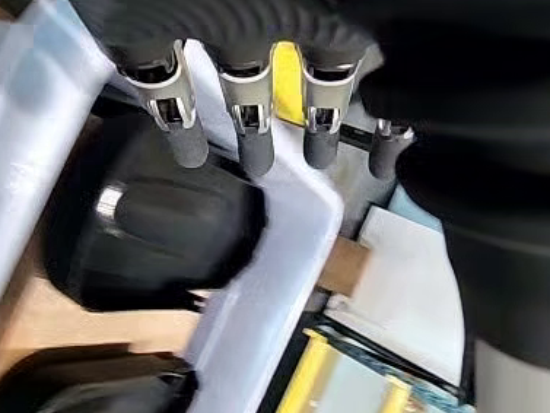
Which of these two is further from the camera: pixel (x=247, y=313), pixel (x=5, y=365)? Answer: pixel (x=247, y=313)
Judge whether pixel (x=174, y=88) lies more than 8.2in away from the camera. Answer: no
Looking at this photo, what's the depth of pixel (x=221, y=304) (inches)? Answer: 20.0in
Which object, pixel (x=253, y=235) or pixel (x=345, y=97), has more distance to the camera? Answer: pixel (x=253, y=235)
